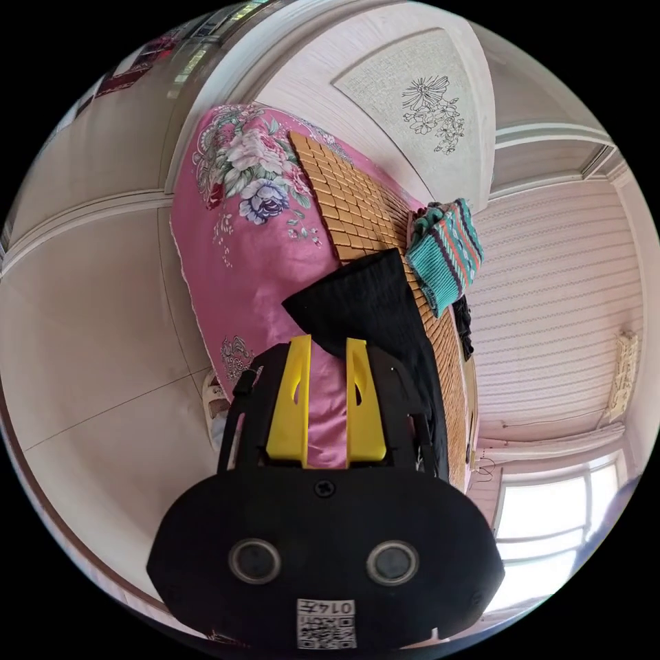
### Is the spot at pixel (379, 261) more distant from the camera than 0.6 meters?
no

